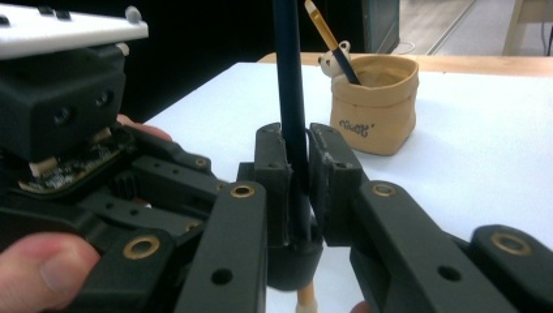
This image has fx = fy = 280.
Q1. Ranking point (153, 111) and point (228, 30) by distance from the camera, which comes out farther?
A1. Point (228, 30)

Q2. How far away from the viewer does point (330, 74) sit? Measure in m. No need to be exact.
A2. Roughly 0.26m

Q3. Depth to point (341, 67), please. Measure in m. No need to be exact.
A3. Roughly 0.25m

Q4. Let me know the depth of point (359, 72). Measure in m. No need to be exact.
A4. Roughly 0.29m

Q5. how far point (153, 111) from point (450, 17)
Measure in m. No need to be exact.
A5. Roughly 2.51m

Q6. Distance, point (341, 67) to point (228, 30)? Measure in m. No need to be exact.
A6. Roughly 1.21m

